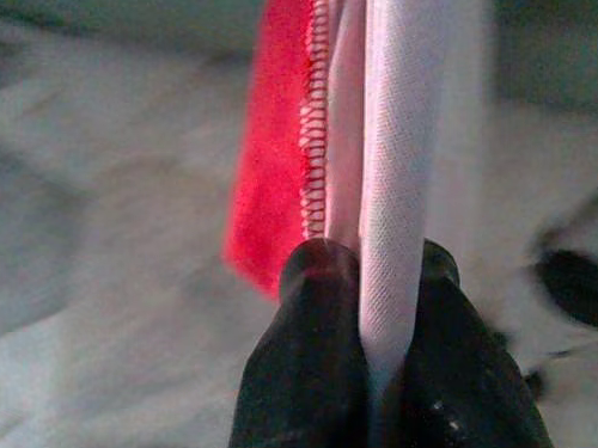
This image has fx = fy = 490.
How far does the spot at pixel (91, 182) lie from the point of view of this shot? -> Looks like 811 mm.
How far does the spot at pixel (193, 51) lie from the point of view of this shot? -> Looks like 903 mm.
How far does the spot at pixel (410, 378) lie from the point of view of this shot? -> Looks like 59 mm.
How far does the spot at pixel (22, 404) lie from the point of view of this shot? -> Looks like 617 mm.
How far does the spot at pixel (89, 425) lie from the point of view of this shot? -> Looks like 604 mm.
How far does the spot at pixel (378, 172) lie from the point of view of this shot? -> Looks like 60 mm.
